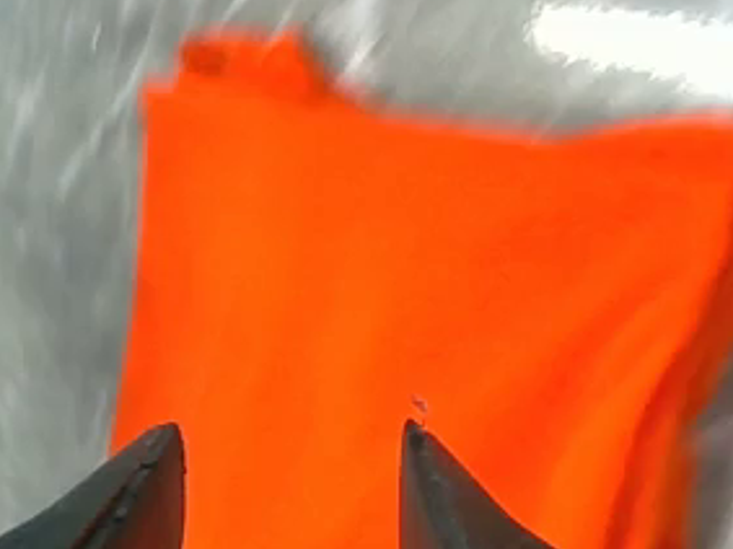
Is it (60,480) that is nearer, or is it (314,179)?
(314,179)

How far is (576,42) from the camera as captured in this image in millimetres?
252

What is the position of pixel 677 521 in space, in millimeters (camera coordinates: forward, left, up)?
(230, -70, -56)

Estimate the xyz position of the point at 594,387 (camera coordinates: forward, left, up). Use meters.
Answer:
(0.223, -0.050, -0.025)

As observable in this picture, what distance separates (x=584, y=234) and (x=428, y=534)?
13.6 centimetres

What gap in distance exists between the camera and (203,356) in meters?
0.330

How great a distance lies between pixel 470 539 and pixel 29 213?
1.267 feet

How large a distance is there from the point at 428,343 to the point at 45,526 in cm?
16.1

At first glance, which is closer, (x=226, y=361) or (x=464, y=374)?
(x=464, y=374)

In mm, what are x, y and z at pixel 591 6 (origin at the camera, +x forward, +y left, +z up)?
(249, -54, 64)

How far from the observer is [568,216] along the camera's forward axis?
0.232 m

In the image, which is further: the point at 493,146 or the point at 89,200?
the point at 89,200

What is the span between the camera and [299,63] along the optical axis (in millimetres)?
314

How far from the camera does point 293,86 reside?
31.0cm

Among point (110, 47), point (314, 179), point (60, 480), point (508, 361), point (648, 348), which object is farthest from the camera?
point (60, 480)

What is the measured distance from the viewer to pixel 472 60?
0.900 ft

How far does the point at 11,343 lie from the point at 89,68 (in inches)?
5.57

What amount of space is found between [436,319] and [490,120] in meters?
0.057

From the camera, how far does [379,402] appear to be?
0.886 ft

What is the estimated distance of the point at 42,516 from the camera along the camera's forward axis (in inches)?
4.16

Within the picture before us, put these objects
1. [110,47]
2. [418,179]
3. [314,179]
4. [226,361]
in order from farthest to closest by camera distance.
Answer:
[110,47] > [226,361] > [314,179] > [418,179]

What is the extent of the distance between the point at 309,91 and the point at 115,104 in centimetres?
11.8

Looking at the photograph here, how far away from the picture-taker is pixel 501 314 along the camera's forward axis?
0.785 ft
